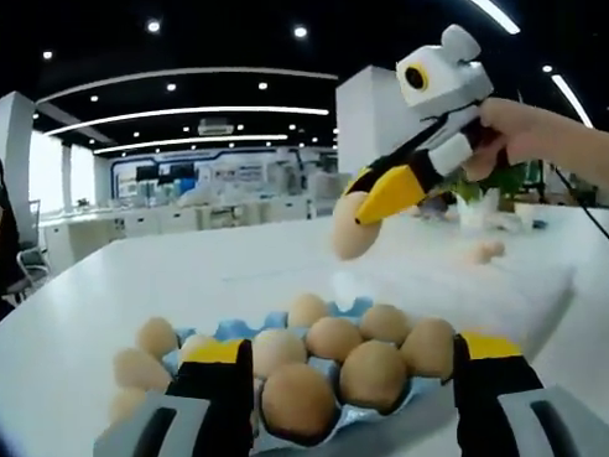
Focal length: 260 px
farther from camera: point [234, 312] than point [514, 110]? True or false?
True
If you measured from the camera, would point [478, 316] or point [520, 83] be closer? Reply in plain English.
Between point [478, 316] and point [520, 83], the one more in the foreground is point [478, 316].
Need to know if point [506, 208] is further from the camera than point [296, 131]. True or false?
False
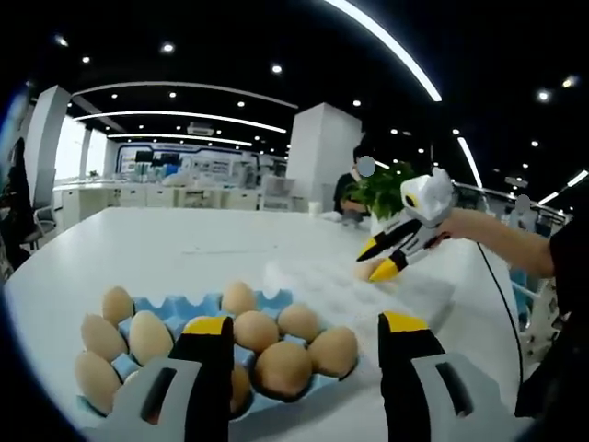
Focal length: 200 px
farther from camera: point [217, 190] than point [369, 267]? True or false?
True
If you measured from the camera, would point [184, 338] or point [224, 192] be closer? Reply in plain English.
Between point [184, 338] and point [224, 192], the one more in the foreground is point [184, 338].
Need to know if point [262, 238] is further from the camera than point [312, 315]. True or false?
True
